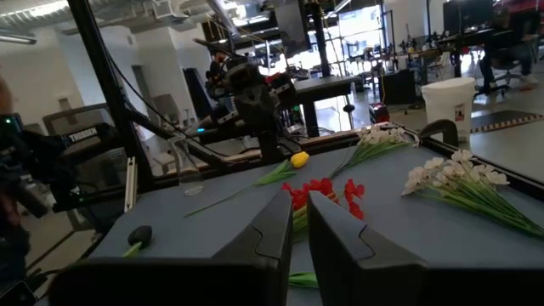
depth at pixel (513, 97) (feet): 12.1
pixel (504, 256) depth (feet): 1.0
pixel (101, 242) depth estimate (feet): 1.8
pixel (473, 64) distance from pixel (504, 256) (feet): 15.6
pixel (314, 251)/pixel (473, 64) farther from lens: pixel (473, 64)
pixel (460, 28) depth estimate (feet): 12.4
